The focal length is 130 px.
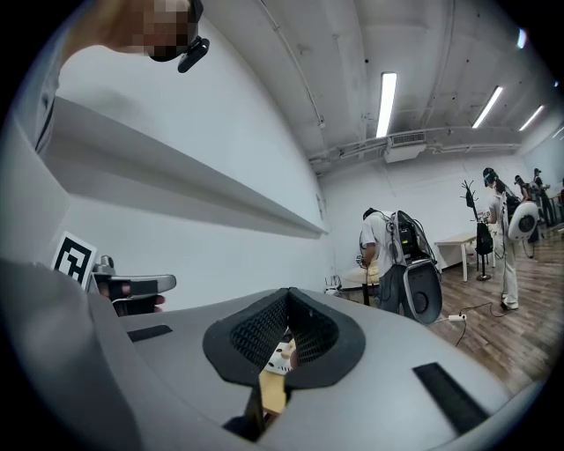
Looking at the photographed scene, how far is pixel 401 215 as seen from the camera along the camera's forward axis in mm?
861

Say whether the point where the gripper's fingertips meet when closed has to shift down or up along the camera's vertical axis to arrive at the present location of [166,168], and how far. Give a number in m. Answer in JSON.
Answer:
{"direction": "up", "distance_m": 0.245}

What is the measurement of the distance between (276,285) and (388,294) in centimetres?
91.9

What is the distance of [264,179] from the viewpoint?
2.471ft

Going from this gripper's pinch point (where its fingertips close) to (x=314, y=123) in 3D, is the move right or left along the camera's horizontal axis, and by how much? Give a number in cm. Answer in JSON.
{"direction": "right", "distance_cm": 48.0}

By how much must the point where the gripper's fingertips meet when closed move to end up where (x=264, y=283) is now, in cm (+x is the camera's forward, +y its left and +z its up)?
(70.9, 12.1, -33.6)

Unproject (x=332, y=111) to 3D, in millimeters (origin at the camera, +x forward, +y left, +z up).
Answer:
(1703, -773, 1802)

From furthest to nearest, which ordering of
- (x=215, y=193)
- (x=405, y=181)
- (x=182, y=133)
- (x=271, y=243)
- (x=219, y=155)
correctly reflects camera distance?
(x=405, y=181) → (x=271, y=243) → (x=215, y=193) → (x=219, y=155) → (x=182, y=133)

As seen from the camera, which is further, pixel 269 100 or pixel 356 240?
pixel 356 240

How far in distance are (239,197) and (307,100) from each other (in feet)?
6.009

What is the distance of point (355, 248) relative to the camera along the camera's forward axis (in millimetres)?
2823

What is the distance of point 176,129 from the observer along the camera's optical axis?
29.5 centimetres

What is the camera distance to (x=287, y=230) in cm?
132.0

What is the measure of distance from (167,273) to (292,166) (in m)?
1.357

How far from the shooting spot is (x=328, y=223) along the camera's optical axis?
3.166 metres

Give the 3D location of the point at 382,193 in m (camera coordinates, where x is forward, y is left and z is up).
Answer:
(2.657, -2.260, 0.695)

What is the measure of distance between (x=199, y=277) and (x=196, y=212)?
265mm

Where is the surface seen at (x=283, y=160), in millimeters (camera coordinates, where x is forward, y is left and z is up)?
(1142, 12, 567)

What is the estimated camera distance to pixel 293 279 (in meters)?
1.212

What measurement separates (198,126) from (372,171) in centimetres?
356.0

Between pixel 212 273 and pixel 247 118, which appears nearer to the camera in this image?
pixel 212 273

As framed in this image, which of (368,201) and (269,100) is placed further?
(368,201)

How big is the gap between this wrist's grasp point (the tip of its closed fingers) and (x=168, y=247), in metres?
0.466

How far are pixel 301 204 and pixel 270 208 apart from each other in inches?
20.84

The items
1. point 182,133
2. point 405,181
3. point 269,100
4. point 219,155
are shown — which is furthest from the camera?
point 405,181

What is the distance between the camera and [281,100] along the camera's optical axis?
1.436 metres

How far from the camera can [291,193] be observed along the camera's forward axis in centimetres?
113.0
